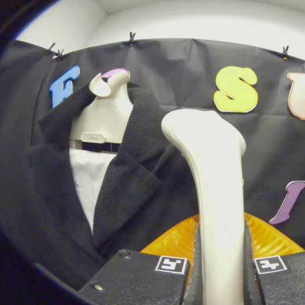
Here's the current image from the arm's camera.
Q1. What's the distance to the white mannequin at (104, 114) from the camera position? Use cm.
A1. It's about 26.7 cm away.

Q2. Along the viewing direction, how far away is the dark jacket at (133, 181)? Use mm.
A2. Estimated at 216 mm.

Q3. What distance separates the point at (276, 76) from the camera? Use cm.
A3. Maybe 53.8 cm.

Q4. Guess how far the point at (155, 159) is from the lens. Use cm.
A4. I'd estimate 22.6 cm.

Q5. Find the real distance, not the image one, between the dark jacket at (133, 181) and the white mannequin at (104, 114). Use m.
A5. approx 0.133 m

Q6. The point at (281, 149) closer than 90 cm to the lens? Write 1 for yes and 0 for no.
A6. 1

